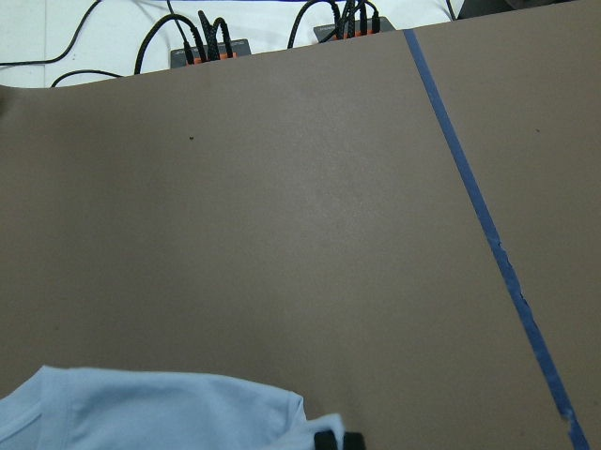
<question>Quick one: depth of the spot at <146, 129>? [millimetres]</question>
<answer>about 370 mm</answer>
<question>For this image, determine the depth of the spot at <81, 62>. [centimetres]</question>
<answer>about 53.6 cm</answer>
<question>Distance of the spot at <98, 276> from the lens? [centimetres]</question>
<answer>about 31.8 cm</answer>
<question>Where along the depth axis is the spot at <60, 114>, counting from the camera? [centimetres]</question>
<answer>about 37.5 cm</answer>
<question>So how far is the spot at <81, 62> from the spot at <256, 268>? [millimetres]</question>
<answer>about 396 mm</answer>
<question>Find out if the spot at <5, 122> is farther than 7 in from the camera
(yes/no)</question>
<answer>yes</answer>
